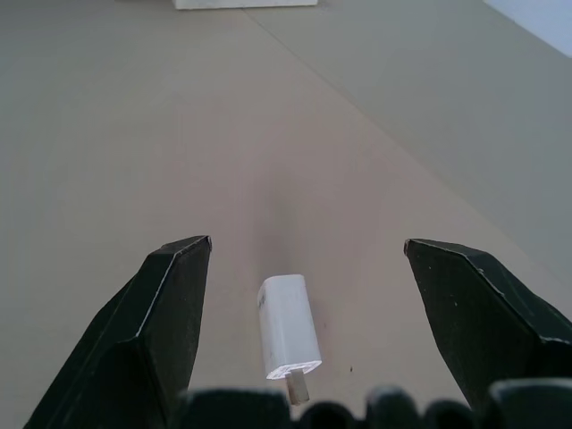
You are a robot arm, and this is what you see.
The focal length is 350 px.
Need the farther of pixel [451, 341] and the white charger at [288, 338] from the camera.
white charger at [288, 338]
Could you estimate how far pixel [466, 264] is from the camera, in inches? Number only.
2.9
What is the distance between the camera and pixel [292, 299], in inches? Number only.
7.3
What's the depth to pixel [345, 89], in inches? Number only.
13.7
